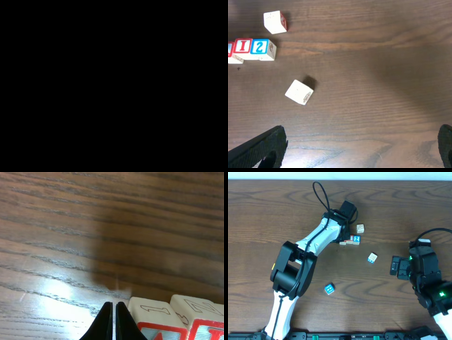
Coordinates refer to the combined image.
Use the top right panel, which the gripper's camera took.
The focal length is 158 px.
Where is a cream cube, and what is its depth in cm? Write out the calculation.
Pixel: (299, 92)
Endpoints: (289, 86), (308, 98)
Span in pixels = sqrt((308 - 289)**2 + (98 - 86)**2) = 22 px
True span ~ 3.7 cm
Distance from the camera = focal length * true span / span in pixels = 158 * 3.7 / 22 = 26.6 cm
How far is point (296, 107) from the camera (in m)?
0.281
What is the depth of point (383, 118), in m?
0.279
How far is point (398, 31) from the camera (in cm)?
32.4
